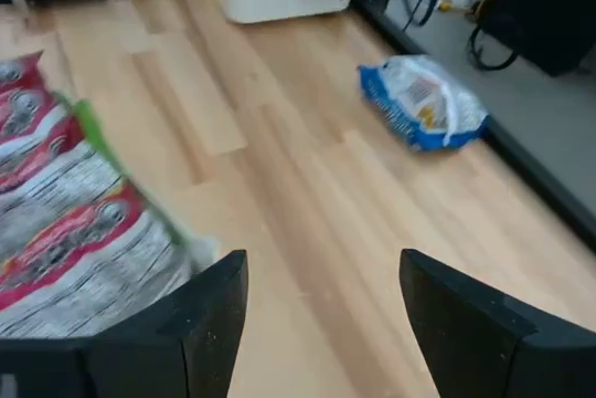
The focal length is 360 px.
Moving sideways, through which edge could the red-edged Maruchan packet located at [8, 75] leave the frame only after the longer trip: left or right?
right

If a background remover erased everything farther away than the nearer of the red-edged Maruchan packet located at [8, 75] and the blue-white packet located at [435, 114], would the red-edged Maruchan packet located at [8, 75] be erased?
no

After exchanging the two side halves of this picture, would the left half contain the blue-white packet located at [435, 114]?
yes

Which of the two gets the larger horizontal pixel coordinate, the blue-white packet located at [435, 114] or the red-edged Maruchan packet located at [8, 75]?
the blue-white packet

